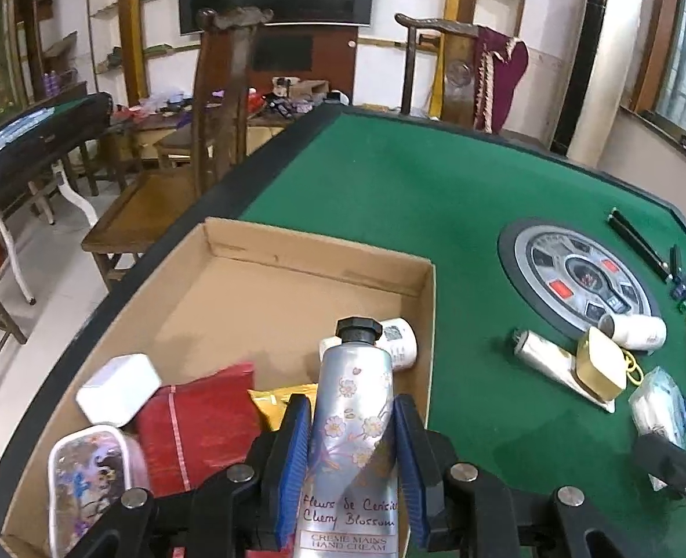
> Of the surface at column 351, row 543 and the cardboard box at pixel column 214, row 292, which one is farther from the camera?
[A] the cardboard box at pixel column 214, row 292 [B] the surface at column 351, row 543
[A]
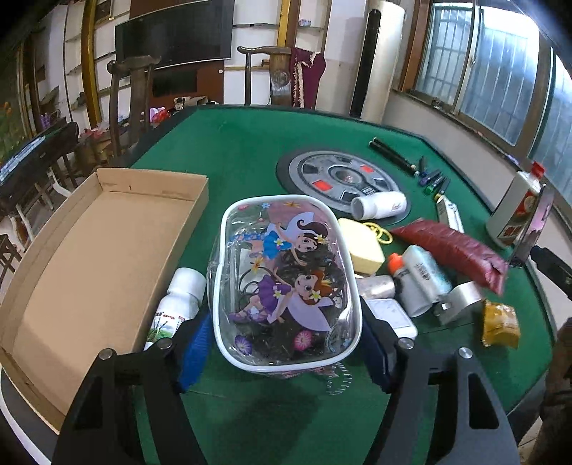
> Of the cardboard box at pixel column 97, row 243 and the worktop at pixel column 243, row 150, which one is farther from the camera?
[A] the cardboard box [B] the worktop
[B]
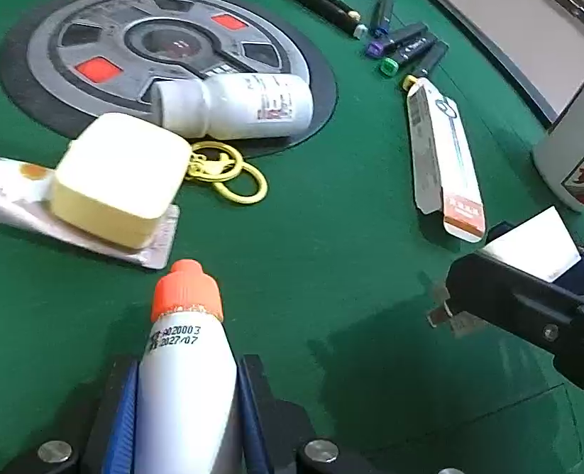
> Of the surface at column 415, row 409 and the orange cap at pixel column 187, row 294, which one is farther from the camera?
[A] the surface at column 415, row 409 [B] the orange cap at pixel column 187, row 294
[A]
